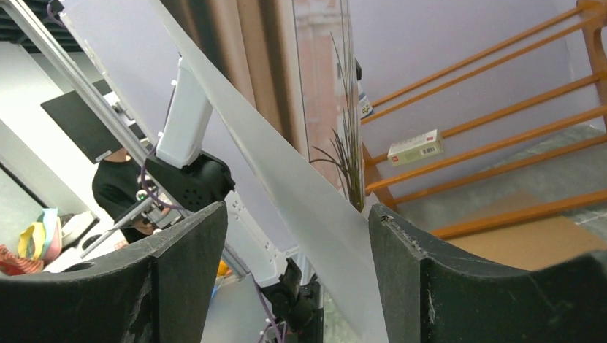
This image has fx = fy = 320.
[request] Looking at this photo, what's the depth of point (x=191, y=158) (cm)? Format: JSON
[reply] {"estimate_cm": 51.5}
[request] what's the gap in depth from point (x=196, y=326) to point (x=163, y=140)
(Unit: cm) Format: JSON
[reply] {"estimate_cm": 39.2}
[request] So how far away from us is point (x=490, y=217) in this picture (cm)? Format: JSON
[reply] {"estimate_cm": 63.1}
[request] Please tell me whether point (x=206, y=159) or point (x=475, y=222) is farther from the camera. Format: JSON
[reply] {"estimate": "point (x=475, y=222)"}
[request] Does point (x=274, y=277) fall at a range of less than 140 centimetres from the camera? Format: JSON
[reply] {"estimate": true}
